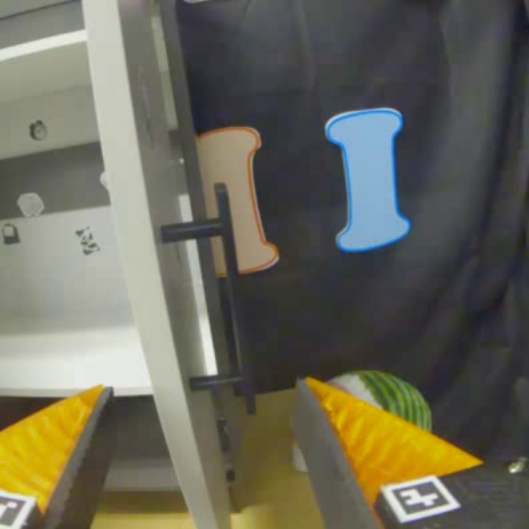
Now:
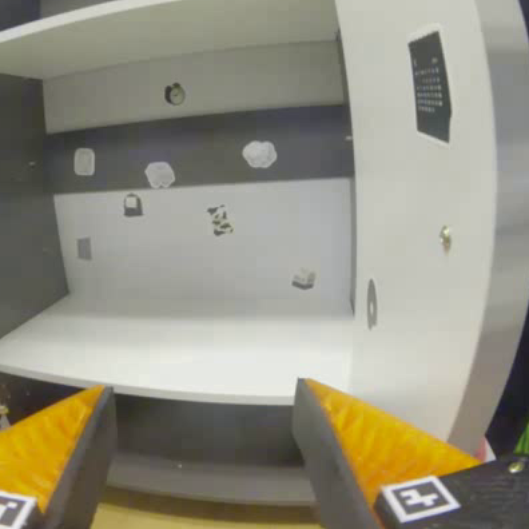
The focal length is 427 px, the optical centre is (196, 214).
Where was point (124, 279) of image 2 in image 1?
[11, 301]
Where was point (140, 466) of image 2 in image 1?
hidden
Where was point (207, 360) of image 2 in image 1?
[86, 365]
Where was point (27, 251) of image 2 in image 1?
out of view
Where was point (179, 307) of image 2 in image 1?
[63, 323]
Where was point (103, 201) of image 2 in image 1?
out of view
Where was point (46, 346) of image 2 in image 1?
out of view
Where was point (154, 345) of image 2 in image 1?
[41, 357]
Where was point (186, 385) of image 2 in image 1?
[68, 388]
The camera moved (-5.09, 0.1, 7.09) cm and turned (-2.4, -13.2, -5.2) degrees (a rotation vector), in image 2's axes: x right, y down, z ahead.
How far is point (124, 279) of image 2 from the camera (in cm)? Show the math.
Match in image 1: (11, 301)
Lens distortion: too large to triangulate
Depth ≈ 66.0 cm
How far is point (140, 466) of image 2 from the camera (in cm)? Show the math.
Match in image 1: hidden, so can't triangulate
Depth ≈ 51.4 cm
